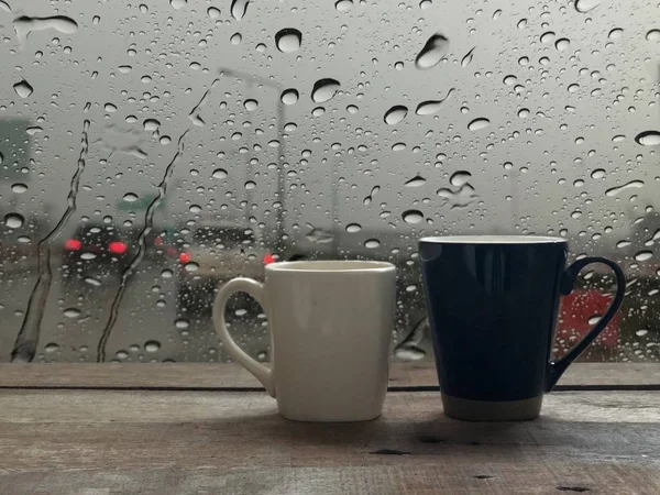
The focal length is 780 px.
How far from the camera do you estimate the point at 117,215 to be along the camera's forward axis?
36.8 inches

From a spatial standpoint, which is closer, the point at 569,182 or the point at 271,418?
the point at 271,418

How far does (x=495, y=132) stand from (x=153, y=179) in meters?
0.41

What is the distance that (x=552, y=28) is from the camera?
928 mm

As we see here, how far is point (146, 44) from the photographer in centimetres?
93

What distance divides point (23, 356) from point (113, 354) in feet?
0.36

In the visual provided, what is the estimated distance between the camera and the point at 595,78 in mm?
930

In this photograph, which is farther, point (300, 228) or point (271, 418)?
point (300, 228)

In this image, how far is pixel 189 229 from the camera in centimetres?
93

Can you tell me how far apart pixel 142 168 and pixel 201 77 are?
13cm

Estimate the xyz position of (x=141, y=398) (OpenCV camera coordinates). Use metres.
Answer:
(-0.16, 0.13, 0.66)

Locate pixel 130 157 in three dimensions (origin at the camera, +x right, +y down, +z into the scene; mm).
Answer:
(-240, -108, 935)

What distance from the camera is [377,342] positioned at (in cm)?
59

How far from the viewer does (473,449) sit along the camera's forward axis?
520mm

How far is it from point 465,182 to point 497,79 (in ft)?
0.42

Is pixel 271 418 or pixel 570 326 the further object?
pixel 570 326

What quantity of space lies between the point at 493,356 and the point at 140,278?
1.65 ft

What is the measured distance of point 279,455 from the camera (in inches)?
19.9

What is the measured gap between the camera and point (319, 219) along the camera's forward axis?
0.93 meters

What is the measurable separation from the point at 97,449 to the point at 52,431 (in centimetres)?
6

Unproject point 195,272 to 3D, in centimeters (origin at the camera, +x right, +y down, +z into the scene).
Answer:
(-16, 3, 94)
